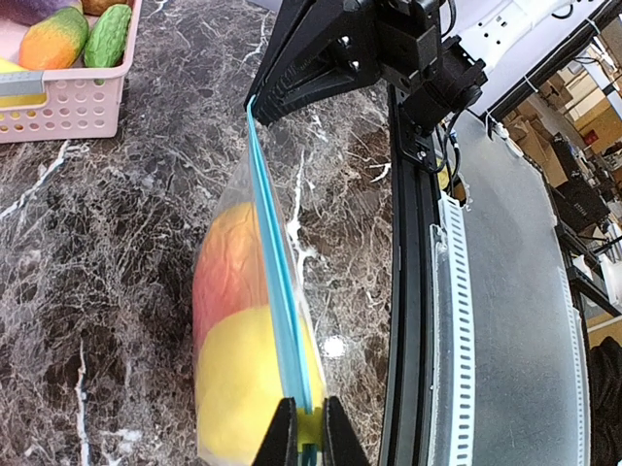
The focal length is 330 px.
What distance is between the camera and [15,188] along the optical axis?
0.195 metres

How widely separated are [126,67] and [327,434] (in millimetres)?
240

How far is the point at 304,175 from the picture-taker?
33.4cm

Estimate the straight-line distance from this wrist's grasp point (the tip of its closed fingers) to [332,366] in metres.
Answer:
0.171

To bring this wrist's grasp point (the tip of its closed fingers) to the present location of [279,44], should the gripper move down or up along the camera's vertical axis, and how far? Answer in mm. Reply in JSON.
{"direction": "up", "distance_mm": 153}

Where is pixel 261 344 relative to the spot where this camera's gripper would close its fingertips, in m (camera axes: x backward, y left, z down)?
(-0.050, 0.021, -0.005)

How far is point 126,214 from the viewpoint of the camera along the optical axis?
23.4 centimetres

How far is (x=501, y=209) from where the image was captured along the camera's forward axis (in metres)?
0.510

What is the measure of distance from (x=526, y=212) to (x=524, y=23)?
383 millimetres

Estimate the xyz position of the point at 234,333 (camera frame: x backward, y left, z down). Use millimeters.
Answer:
(-150, 32, 47)

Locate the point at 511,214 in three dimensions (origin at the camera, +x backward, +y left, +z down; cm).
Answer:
(-52.2, -37.8, -3.7)

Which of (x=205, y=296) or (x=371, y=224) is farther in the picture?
(x=371, y=224)

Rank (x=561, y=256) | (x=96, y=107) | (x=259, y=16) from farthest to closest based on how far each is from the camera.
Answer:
(x=561, y=256), (x=259, y=16), (x=96, y=107)

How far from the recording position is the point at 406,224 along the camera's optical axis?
0.370 meters

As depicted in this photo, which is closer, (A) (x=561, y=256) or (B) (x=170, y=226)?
(B) (x=170, y=226)

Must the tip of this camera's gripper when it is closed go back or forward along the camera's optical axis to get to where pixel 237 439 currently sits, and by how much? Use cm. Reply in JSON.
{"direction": "forward", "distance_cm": 2.9}

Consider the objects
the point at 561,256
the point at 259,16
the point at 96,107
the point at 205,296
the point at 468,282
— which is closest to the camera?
the point at 205,296

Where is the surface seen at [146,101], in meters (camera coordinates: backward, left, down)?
(-0.288, 0.155, -0.132)

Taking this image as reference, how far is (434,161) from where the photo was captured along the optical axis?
0.451m

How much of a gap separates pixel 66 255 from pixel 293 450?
8.46 inches

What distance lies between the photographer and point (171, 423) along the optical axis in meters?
0.183

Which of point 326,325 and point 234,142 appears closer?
point 326,325

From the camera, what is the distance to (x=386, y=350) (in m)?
0.281

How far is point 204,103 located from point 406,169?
0.869ft

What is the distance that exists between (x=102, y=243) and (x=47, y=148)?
108 millimetres

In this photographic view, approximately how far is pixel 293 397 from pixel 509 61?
2.426 ft

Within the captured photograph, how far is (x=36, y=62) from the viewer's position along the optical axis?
0.196 metres
